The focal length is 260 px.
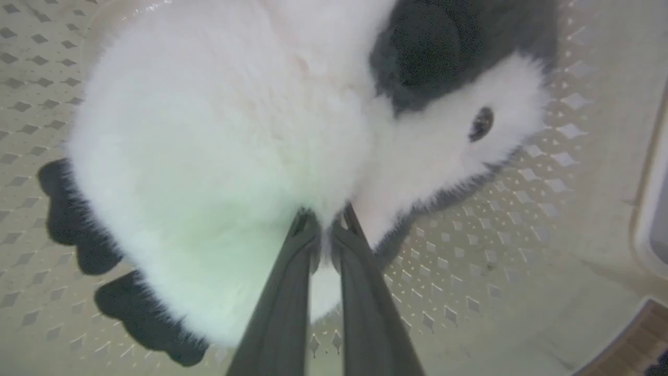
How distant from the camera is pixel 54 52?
14.1cm

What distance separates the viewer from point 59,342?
11.6 centimetres

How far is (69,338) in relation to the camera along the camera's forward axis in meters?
0.119

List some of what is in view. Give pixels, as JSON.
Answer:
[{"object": "plush toy", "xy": [209, 136]}]

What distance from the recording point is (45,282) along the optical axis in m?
0.123

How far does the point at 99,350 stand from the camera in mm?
125

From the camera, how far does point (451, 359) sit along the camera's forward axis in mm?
123
